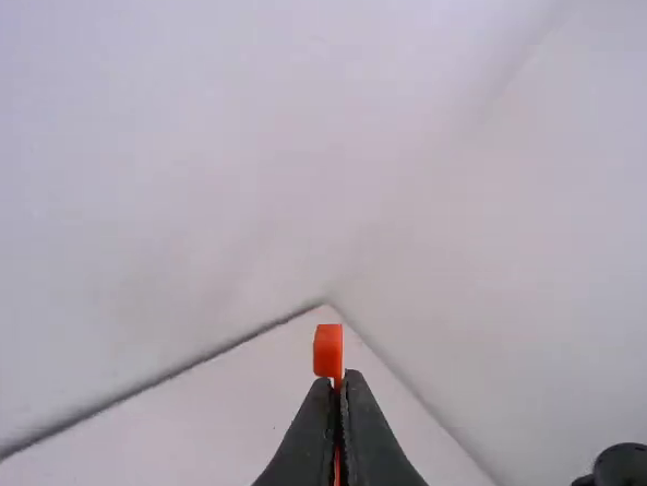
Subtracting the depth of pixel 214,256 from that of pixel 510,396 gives thirty-nine centimetres.
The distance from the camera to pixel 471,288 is ninety centimetres.
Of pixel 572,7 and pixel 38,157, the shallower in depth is pixel 38,157.
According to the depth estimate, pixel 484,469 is ninety-two centimetres from the camera.
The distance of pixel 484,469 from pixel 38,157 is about one hundred one centimetres.
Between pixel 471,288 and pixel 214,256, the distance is sixty-one centimetres.
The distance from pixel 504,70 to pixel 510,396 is sixty-six centimetres.
